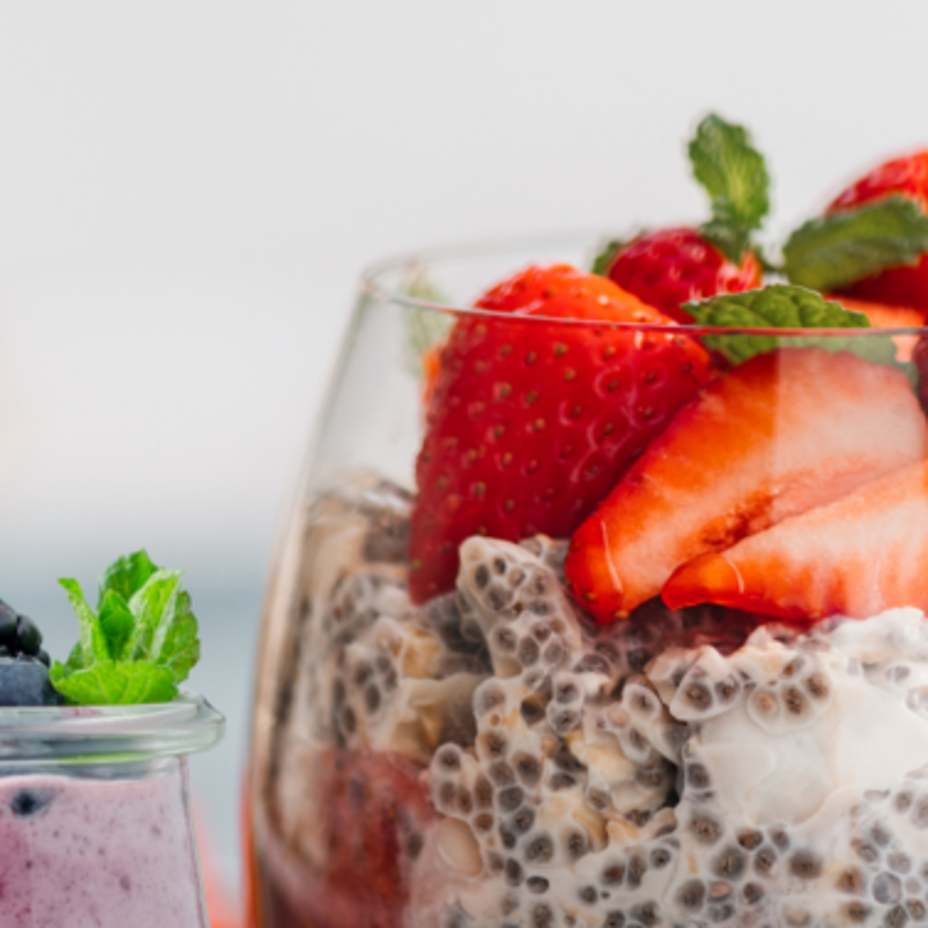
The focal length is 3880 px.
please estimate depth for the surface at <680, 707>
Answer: ~35.0 centimetres.
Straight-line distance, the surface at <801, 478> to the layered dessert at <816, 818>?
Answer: ~3.1 centimetres.
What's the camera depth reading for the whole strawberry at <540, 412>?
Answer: ~36.1 centimetres.
